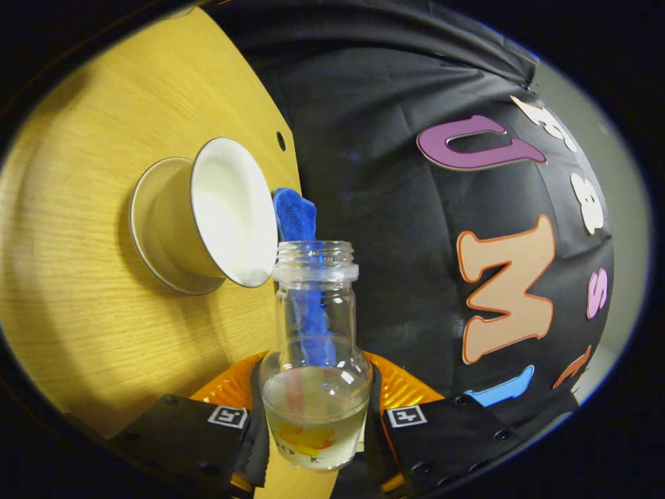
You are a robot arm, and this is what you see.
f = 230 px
What is the true 3D distance from pixel (235, 377) to the bottle at (314, 360)?
44 mm
Am I right that the bottle at (314, 360) is closer to the camera than pixel (445, 140), or not?
Yes
Which has the larger distance to the camera, pixel (325, 357) or pixel (337, 121)?
Pixel (337, 121)
For this image, determine the depth of pixel (340, 134).
511 mm
Depth estimate for pixel (334, 356), please.
87 mm
distance from camera to pixel (369, 414)?
63 mm
camera to pixel (235, 377) distance pls
85 mm
What distance separates pixel (337, 121) from pixel (325, 357)?
606 mm
